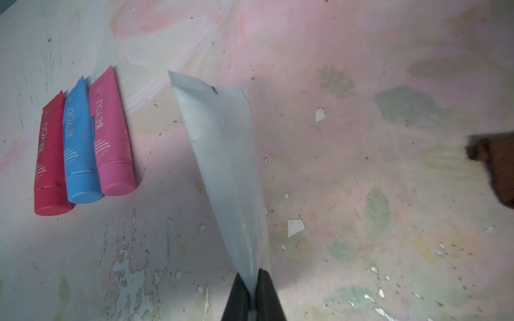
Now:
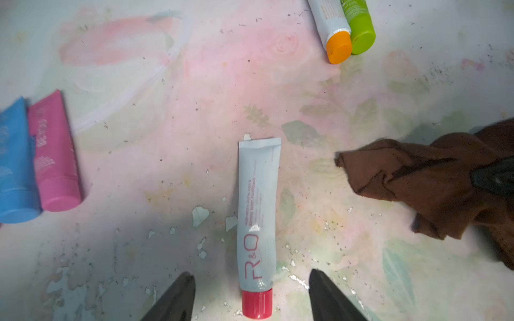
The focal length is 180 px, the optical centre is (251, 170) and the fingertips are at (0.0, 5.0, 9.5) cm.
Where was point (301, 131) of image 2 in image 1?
[407, 103]
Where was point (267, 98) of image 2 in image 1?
[353, 54]
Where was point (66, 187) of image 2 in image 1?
[121, 173]
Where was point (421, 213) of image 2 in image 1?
out of view
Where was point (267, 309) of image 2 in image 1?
out of view
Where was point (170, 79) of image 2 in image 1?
[222, 41]
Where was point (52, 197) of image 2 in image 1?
[109, 183]
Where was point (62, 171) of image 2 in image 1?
[117, 155]
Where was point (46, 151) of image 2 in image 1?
[103, 133]
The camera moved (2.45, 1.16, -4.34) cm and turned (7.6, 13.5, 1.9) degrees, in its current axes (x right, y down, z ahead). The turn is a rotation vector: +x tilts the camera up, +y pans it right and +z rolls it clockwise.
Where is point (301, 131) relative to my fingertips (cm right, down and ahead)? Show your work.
Same point in image 1: (407, 103)
Lens distortion: small
Without the rotation = (407, 103) rotated by (-7.6, -13.5, -1.9) degrees = (339, 133)
Parallax in x = 339 − 301 = 38 px
Pixels from centre = 339 − 251 = 88 px
Depth = (focal length × move right − pixels from centre × move ahead) / parallax = (180 × 2.45 − 88 × (-4.34)) / 38 = (441 − (-381.92)) / 38 = 822.92 / 38 = 21.7 cm
Right of the camera ≈ 6.0 cm
Down from the camera ≈ -4.4 cm
From the fingertips = (right, down, depth) − fingertips = (6.0, -4.4, 21.7) − (0.0, 5.0, 9.5) = (6.0, -9.4, 12.2) cm
Between the fingers? no
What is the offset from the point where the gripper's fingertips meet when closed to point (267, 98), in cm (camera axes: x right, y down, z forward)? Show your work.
Same point in image 1: (353, 54)
Lens distortion: small
Without the rotation = (353, 54) rotated by (-7.6, -13.5, -1.9) degrees = (295, 92)
Parallax in x = 295 − 267 = 28 px
Pixels from centre = 295 − 251 = 44 px
Depth = (focal length × move right − pixels from centre × move ahead) / parallax = (180 × 2.45 − 44 × (-4.34)) / 28 = (441 − (-190.96)) / 28 = 631.96 / 28 = 22.6 cm
Right of the camera ≈ 2.0 cm
Down from the camera ≈ -8.5 cm
From the fingertips = (right, down, depth) − fingertips = (2.0, -8.5, 22.6) − (0.0, 5.0, 9.5) = (2.0, -13.5, 13.1) cm
Between the fingers? no
